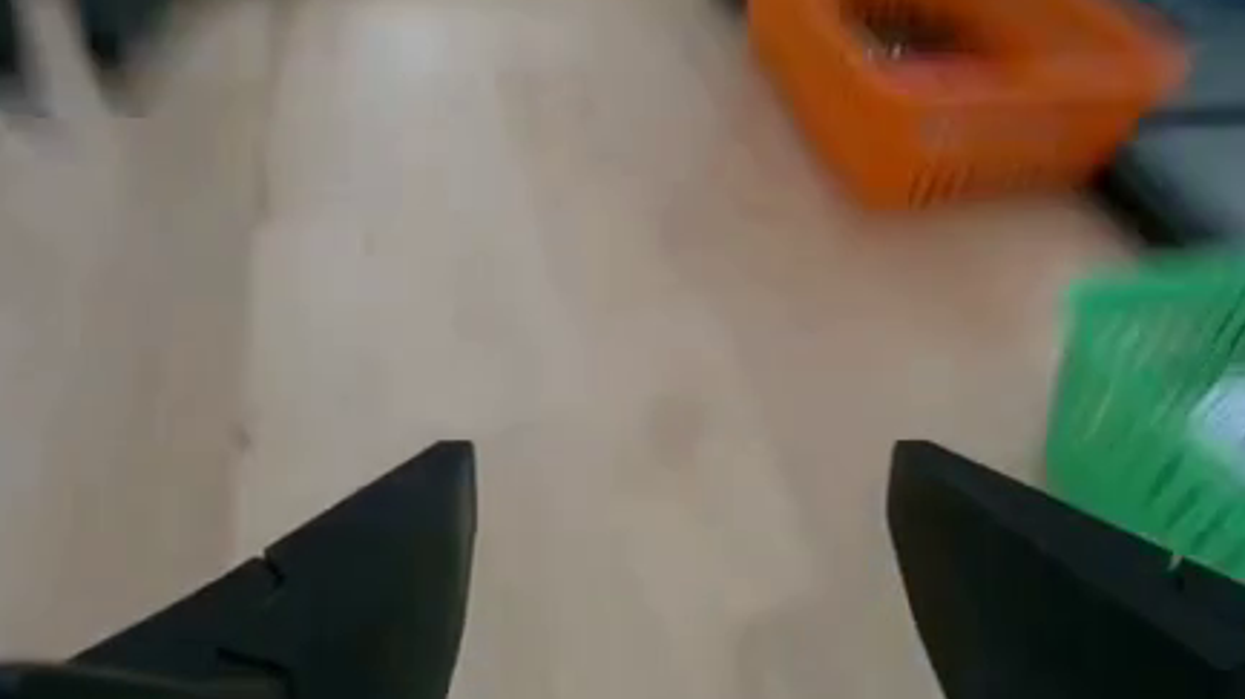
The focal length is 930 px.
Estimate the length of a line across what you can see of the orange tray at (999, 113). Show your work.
Real size ≈ 15.3 cm
Edges: (757, 50), (1180, 50)
Size in the image = 1180 - 757 = 423 px
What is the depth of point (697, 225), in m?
0.321
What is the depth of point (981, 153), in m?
0.312
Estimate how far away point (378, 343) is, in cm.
27.2
